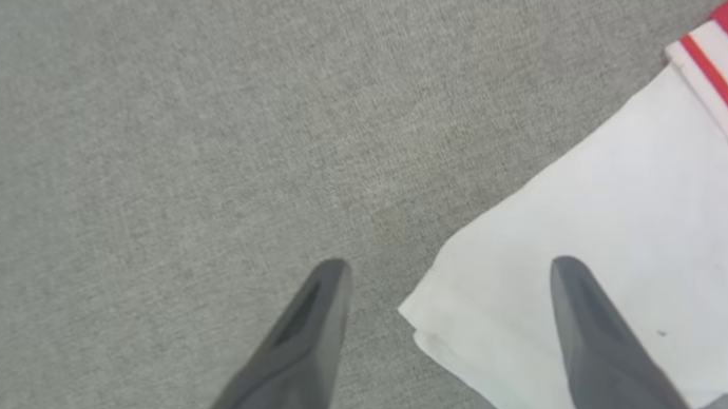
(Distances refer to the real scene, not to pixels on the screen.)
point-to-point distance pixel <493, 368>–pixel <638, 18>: 0.129 meters
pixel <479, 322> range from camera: 0.157 meters
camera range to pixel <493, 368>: 0.153 meters
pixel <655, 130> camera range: 0.152 meters
